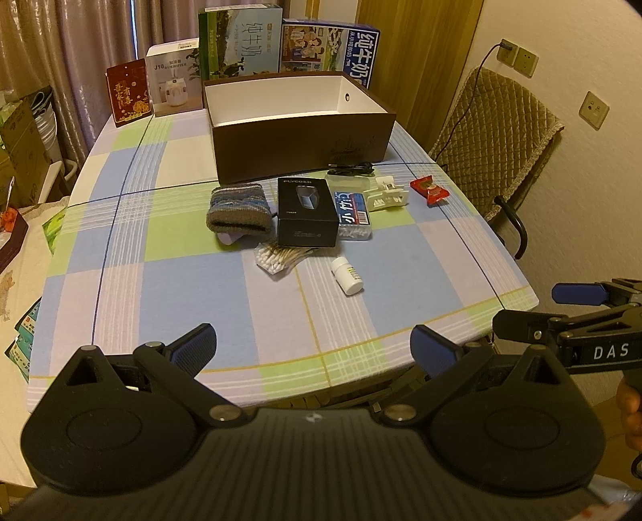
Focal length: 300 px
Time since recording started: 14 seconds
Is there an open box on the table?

Yes, there is.

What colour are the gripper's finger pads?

Dark blue.

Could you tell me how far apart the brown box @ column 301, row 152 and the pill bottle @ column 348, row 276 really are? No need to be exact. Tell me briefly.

The distance is about 24cm.

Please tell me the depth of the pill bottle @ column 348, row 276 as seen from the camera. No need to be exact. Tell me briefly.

It's about 39cm away.

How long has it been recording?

It has been recording for 14 seconds.

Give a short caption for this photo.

Robot gripper facing a cluttered checked table

